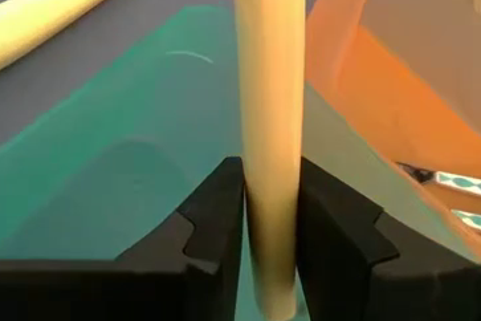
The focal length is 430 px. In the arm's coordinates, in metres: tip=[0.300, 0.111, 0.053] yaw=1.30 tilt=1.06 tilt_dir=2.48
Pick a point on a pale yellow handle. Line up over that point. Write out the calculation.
Pale yellow handle: at (268, 55)
Spot straight below the gripper: (149, 236)
Error right in the image ~ -0.023 m (measured parallel to the ground, though from here the point appears right of the landing spot)
Error up in the image ~ 0.007 m
Image right, in the arm's axes = (cos(yaw), sin(yaw)) = (cos(1.30), sin(1.30)) = (0.267, 0.964)
Image up, in the arm's axes = (-sin(yaw), cos(yaw)) = (-0.964, 0.267)
Move = error right * image right + error up * image up = -0.023 * (0.267, 0.964) + 0.007 * (-0.964, 0.267) = (-0.013, -0.020) m
Goal = tip + move = (0.300, 0.111) + (-0.013, -0.020) = (0.287, 0.091) m
Length of the move = sqrt((-0.013)**2 + (-0.020)**2) = 0.024 m
Already lined up (within 0.02 m)? 0.024 >= 0.02, so no
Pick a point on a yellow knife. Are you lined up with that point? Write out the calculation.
Yellow knife: at (33, 1)
Spot straight below the gripper: (149, 236)
Error right in the image ~ -0.061 m
Error up in the image ~ 0.075 m
Image right, in the arm's axes = (cos(yaw), sin(yaw)) = (cos(1.30), sin(1.30)) = (0.267, 0.964)
Image up, in the arm's axes = (-sin(yaw), cos(yaw)) = (-0.964, 0.267)
Move = error right * image right + error up * image up = -0.061 * (0.267, 0.964) + 0.075 * (-0.964, 0.267) = (-0.089, -0.039) m
Goal = tip + move = (0.300, 0.111) + (-0.089, -0.039) = (0.211, 0.072) m
Length of the move = sqrt((-0.089)**2 + (-0.039)**2) = 0.097 m
Lined up (within 0.02 m)? 0.097 >= 0.02, so no
